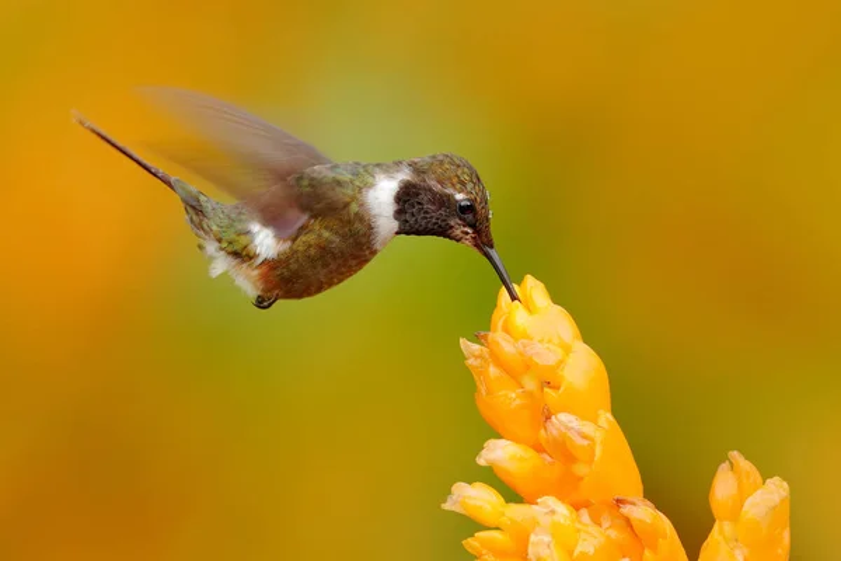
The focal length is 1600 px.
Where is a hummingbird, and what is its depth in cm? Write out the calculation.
Pixel: (309, 201)
Edges: (77, 121), (489, 239)
Size in the image = sqrt((489 - 77)^2 + (239 - 121)^2) = 429 px
Actual size: about 6.9 cm
Depth = focal length * actual size / size in the image = 1600 * 6.9 / 429 = 25.7 cm
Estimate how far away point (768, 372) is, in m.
0.333
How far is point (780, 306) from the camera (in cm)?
33.7
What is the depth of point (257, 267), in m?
0.259
